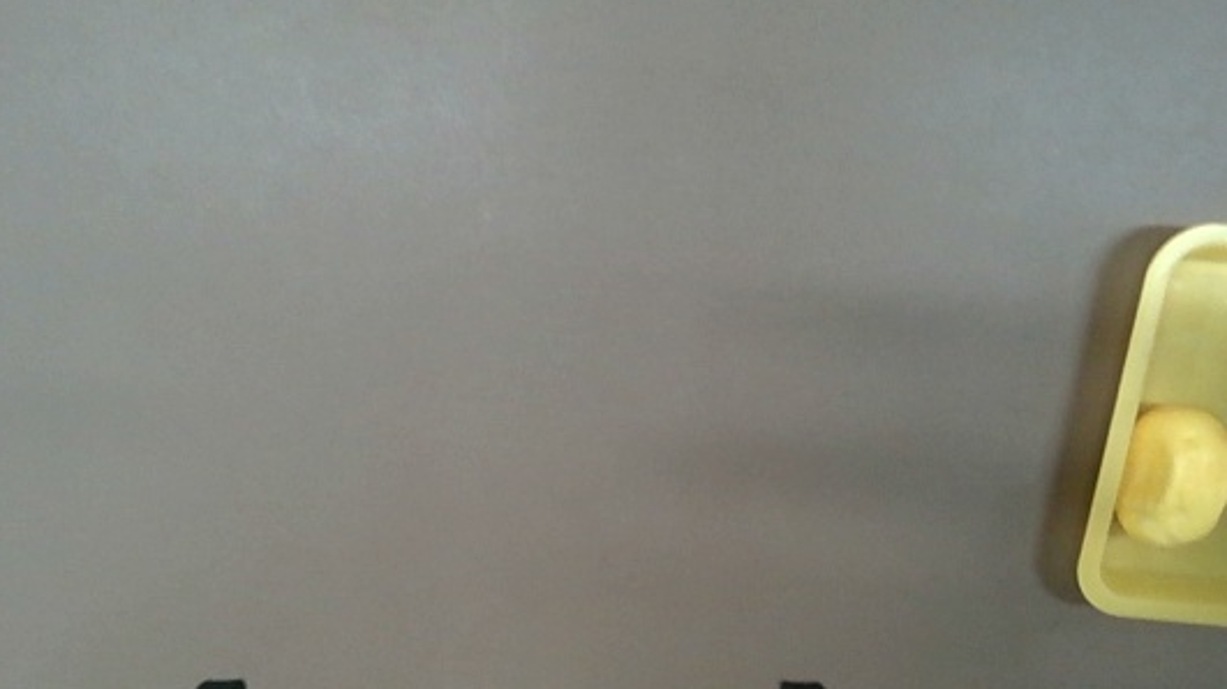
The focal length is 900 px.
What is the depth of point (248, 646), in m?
0.671
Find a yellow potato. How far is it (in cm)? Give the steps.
Pixel: (1177, 484)
Edge pixels: (1161, 544), (1195, 410)
Apparent span = √((1195 − 1161)² + (544 − 410)²) = 138 px
Real span ≈ 8.8 cm
Depth = focal length × real span / apparent span = 900 × 8.8 / 138 = 57.4 cm
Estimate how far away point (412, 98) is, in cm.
57.1
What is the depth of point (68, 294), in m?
0.617
